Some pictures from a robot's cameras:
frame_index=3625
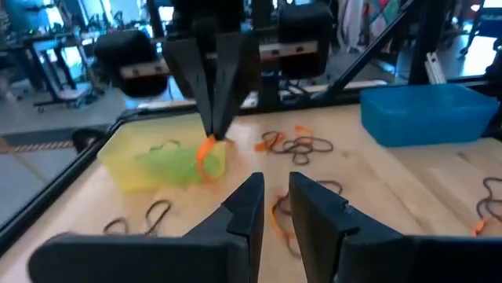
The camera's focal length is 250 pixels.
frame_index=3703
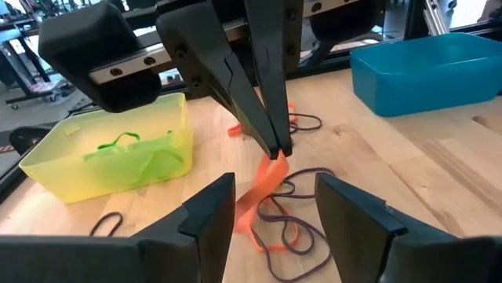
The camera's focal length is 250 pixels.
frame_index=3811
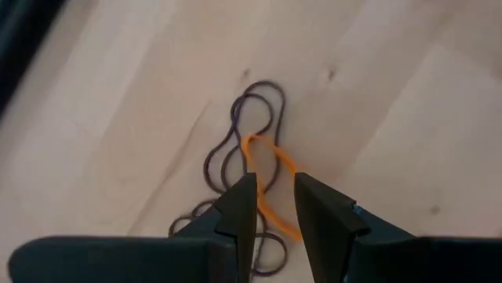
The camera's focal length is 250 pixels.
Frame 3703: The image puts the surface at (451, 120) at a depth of 32.8 centimeters.
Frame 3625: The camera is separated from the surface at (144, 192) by 38.6 centimeters.
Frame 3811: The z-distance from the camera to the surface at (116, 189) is 16.7 centimeters.
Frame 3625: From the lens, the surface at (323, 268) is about 7.0 centimeters away.
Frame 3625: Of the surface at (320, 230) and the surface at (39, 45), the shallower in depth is the surface at (320, 230).
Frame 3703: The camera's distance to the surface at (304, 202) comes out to 25.6 centimeters.
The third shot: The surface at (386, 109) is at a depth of 15.0 centimeters.
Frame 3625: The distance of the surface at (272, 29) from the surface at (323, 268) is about 17.8 centimeters.
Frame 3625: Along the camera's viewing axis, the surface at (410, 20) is 54.0 centimeters out.
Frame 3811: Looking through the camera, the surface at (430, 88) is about 14.7 centimeters away.
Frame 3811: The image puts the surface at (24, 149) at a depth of 17.1 centimeters.
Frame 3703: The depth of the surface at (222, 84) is 11.8 centimeters.
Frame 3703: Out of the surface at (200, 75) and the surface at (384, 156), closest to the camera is the surface at (200, 75).
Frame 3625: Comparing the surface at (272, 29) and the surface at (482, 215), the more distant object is the surface at (482, 215).
